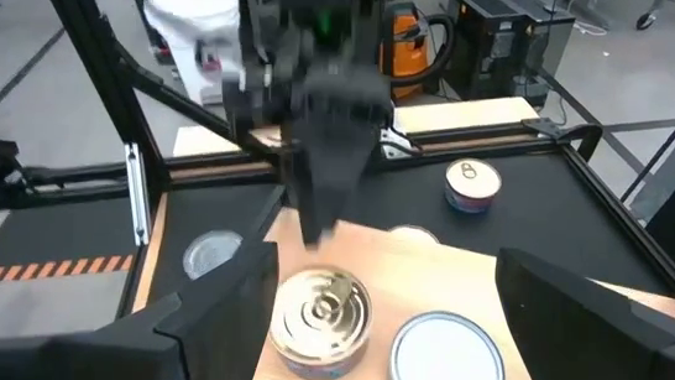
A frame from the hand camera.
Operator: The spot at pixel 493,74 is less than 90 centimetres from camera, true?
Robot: no
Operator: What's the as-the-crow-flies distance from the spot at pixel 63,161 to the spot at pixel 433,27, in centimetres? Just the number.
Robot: 220.5
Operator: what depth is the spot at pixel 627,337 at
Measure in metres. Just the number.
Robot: 0.060
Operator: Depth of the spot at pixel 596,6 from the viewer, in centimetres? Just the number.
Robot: 336.8
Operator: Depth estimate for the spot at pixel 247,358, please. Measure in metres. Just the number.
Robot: 0.085
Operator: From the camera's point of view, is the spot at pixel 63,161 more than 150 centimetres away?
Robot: yes
